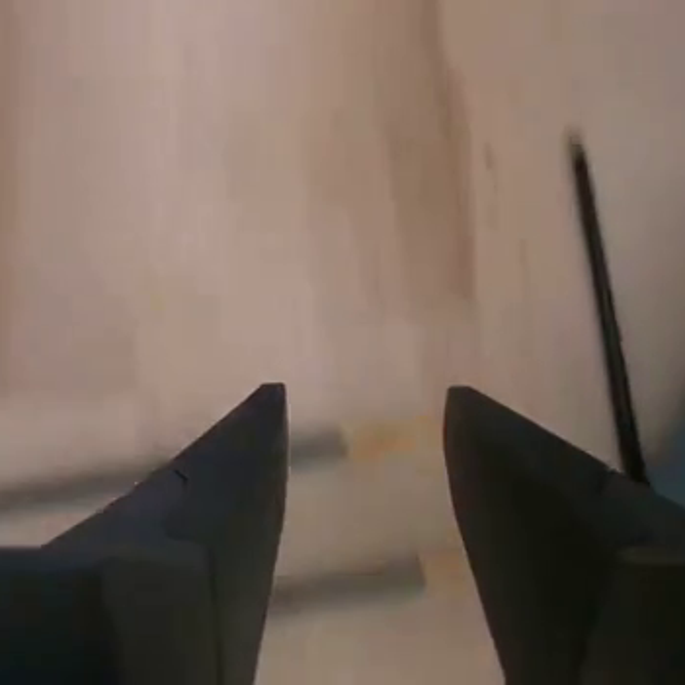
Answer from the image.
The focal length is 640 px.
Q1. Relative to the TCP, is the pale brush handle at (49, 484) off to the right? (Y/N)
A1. N

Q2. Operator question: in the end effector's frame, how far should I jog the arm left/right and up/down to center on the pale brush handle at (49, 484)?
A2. Aligning the claw with the pale brush handle at (49, 484) in the gripper frame takes 7.8 centimeters left and 3.4 centimeters down.

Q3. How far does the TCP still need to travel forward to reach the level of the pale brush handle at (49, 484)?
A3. The forward distance from the fingertips along the tool axis to the pale brush handle at (49, 484) is 3.9 centimeters.

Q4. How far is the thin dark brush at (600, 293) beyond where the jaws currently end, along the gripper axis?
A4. The forward offset of the thin dark brush at (600, 293) from the gripper's fingertips along the tool axis is 8.3 centimeters.

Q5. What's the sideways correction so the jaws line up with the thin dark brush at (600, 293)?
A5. Laterally, the thin dark brush at (600, 293) lies away from the gripper tips by 7.3 centimeters right.

